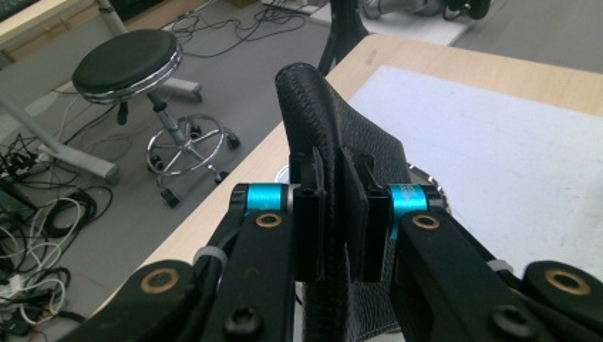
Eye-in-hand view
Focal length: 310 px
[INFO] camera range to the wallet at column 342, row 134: 0.4ft
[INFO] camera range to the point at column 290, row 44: 5.6ft
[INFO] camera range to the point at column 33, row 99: 4.4ft
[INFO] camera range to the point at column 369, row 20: 5.6ft
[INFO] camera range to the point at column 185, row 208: 3.7ft
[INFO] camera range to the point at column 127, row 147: 4.6ft
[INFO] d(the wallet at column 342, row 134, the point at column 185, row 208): 3.6ft
